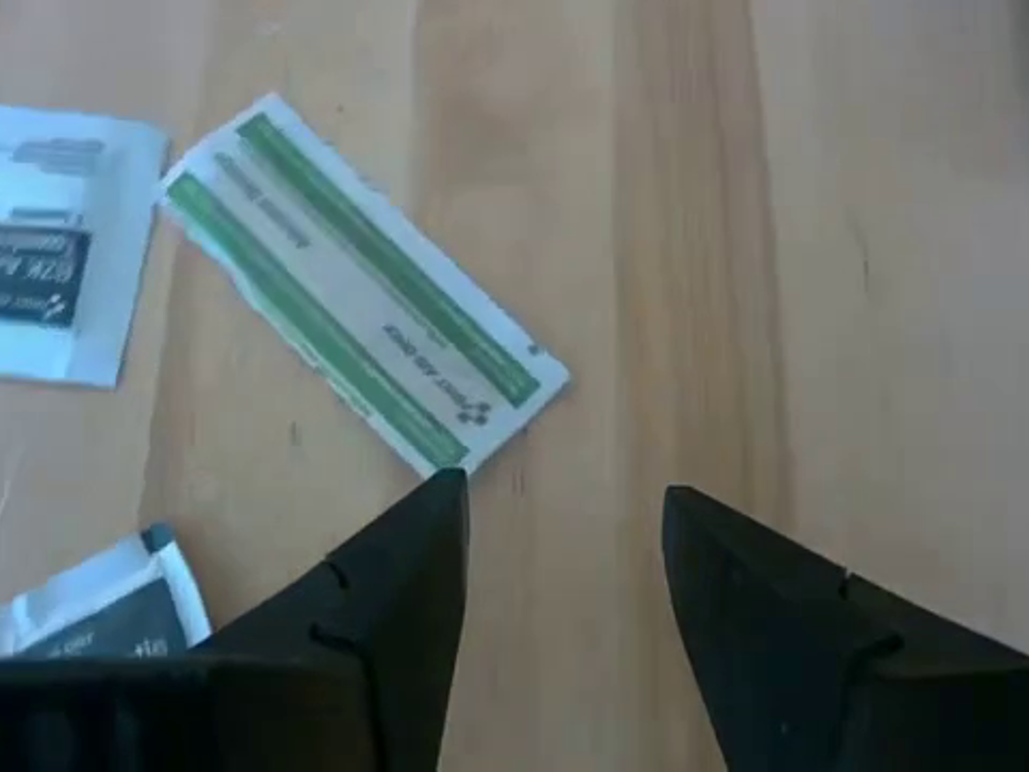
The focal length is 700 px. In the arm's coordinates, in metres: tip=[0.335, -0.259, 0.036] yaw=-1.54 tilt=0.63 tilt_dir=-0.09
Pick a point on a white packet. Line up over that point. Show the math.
White packet: pixel (5, 279)
Where the gripper would land: (542, 525)
Offset right in the picture ≈ -0.108 m
Offset up in the picture ≈ 0.047 m
Picture right, in the arm's axes = (cos(yaw), sin(yaw)) = (cos(-1.54), sin(-1.54)) = (0.031, -1.000)
Picture up, in the arm's axes = (-sin(yaw), cos(yaw)) = (1.000, 0.031)
Move = offset right * picture right + offset up * picture up = -0.108 * (0.031, -1.000) + 0.047 * (1.000, 0.031) = (0.044, 0.109) m
Target = tip + move = (0.335, -0.259) + (0.044, 0.109) = (0.379, -0.150) m
Length of the move = sqrt(0.044^2 + 0.109^2) = 0.118 m
Lined up to begin with (within 0.02 m)? 0.118 >= 0.02, so no
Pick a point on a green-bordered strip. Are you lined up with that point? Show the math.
Green-bordered strip: pixel (414, 288)
Where the gripper would land: (542, 525)
Offset right in the picture ≈ -0.026 m
Offset up in the picture ≈ 0.047 m
Picture right, in the arm's axes = (cos(yaw), sin(yaw)) = (cos(-1.54), sin(-1.54)) = (0.031, -1.000)
Picture up, in the arm's axes = (-sin(yaw), cos(yaw)) = (1.000, 0.031)
Move = offset right * picture right + offset up * picture up = -0.026 * (0.031, -1.000) + 0.047 * (1.000, 0.031) = (0.046, 0.027) m
Target = tip + move = (0.335, -0.259) + (0.046, 0.027) = (0.381, -0.232) m
Length of the move = sqrt(0.046^2 + 0.027^2) = 0.053 m
Lined up (within 0.02 m)? 0.053 >= 0.02, so no
